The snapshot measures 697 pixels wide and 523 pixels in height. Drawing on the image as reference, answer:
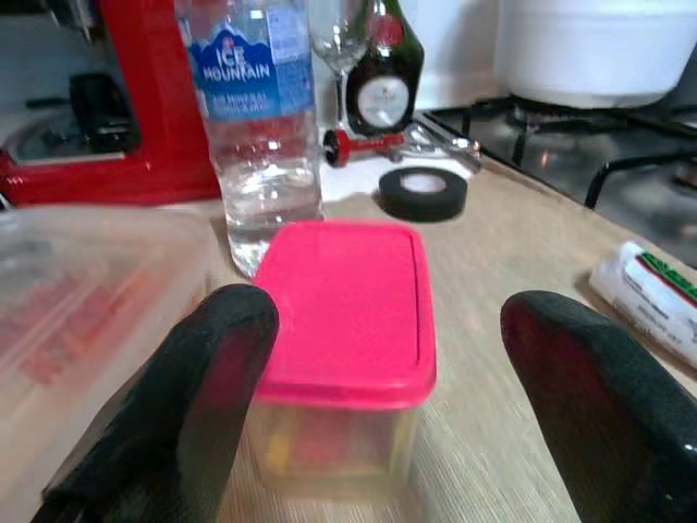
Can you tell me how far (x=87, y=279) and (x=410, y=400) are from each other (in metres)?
0.153

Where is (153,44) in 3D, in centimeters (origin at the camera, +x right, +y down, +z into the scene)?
(-13.6, -15.2, 30.7)

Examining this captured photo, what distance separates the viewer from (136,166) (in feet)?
1.134

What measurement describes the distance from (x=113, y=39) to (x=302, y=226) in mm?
230

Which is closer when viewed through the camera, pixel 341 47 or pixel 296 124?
pixel 296 124

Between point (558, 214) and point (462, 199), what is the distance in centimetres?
6.9

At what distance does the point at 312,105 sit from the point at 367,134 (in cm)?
27.0

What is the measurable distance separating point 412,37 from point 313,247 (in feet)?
1.241

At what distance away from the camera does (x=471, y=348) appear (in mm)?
221

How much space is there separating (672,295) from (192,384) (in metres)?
0.228

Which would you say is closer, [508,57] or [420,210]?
[420,210]

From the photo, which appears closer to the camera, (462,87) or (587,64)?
(587,64)

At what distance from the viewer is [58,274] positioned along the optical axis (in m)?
0.198

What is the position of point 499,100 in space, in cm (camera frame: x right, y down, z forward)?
(16.9, -18.4, 50.2)

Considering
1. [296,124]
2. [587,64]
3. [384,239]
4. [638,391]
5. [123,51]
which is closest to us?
[638,391]

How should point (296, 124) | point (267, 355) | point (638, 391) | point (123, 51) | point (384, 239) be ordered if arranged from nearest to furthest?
point (638, 391) < point (267, 355) < point (384, 239) < point (296, 124) < point (123, 51)

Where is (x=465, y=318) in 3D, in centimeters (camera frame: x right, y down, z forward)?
(6.2, 3.0, 24.0)

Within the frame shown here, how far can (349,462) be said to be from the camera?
0.489 feet

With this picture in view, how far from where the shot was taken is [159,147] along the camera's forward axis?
34.3 cm

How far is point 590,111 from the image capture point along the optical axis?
44.8 cm

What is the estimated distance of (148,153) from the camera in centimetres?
34.5

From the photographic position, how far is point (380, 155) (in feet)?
1.472

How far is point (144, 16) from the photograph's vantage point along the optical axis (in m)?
0.297
